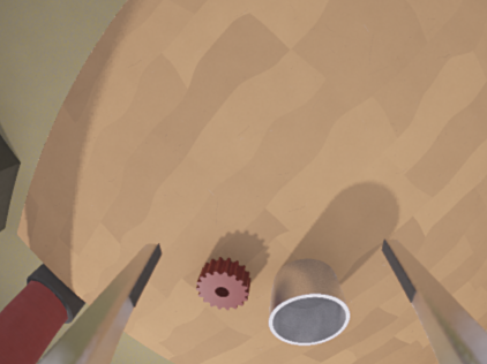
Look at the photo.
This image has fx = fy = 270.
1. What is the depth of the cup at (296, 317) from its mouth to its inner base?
4.5 cm
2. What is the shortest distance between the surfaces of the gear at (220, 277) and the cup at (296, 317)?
2.0 cm
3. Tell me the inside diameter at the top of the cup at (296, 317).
6.2 cm
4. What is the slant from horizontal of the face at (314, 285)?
89°
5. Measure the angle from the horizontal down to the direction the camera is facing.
69°
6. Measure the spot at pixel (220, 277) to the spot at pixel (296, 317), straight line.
8.7 cm
